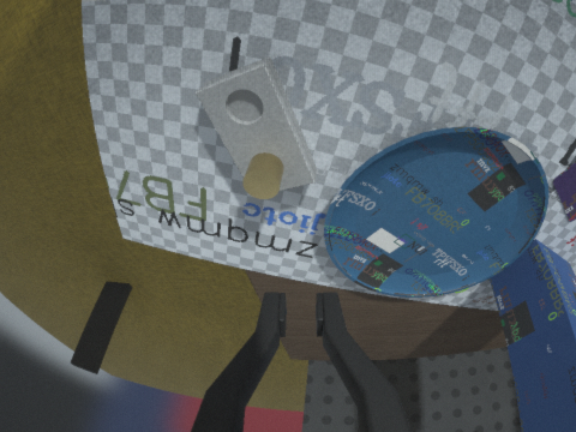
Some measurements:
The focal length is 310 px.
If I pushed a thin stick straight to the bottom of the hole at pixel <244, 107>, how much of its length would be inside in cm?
0.3

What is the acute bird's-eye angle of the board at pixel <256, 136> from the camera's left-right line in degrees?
68

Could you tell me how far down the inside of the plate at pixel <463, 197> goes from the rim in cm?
0.8

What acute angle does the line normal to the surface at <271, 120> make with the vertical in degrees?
0

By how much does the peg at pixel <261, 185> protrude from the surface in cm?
1.4

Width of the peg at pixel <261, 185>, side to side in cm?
1.7

